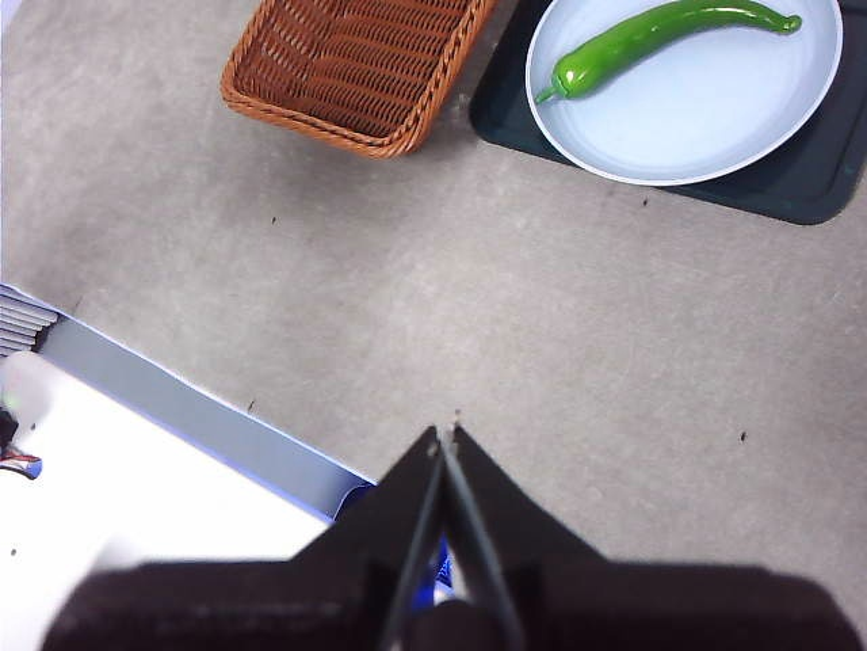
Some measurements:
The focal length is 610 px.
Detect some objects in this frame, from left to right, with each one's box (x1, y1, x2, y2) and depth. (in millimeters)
- brown wicker basket: [221, 0, 496, 157], 514 mm
- black tray: [470, 0, 867, 225], 388 mm
- white plate: [526, 0, 843, 186], 417 mm
- green chili pepper: [535, 0, 802, 104], 425 mm

